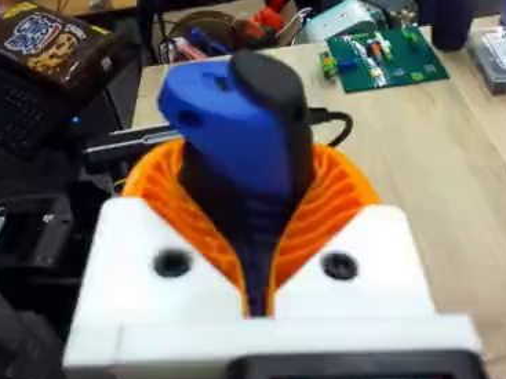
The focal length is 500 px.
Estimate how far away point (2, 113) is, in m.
0.883
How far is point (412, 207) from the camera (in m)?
0.608
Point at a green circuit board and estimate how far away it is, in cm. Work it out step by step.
Position in the image: (408, 66)
Opposite edges: (337, 65), (435, 52)
Apparent size = √((435 - 337)² + (65 - 52)²) = 99 px
Real size ≈ 16.4 cm
Distance = focal length × real size / apparent size = 500 × 16.4 / 99 = 82.8 cm
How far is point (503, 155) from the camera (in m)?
0.654
